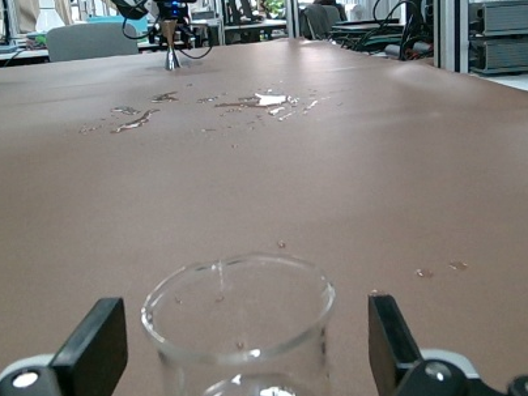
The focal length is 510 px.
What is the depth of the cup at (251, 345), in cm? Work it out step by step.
Actual span ≈ 6.6 cm
Opposite edges: (156, 345), (326, 345)
Span in pixels = 326 - 156 = 170 px
Depth = focal length · actual span / span in pixels = 510 · 6.6 / 170 = 19.8 cm
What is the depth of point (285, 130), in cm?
55.8
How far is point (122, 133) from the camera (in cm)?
59.8
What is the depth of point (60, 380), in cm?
11.3
